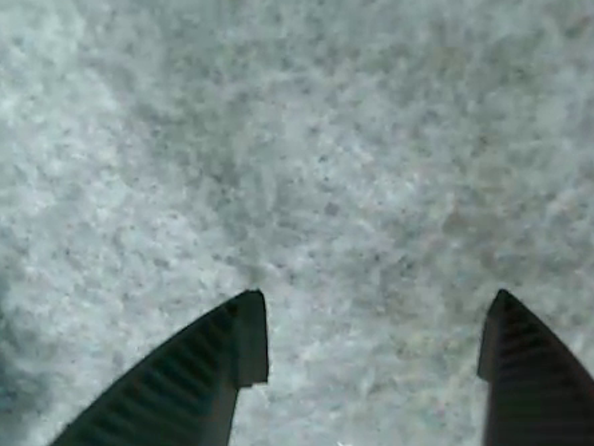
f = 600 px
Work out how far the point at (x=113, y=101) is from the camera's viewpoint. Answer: around 0.115 meters
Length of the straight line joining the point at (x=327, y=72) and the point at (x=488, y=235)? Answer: around 0.052 meters
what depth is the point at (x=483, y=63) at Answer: around 0.112 meters
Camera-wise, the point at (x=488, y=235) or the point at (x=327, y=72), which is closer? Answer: the point at (x=327, y=72)
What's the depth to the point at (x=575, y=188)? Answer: around 0.127 meters
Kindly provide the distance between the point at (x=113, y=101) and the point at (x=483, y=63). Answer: around 0.070 meters
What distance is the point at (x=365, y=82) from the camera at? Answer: around 0.114 meters
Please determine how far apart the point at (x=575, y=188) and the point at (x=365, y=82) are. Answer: around 0.051 meters
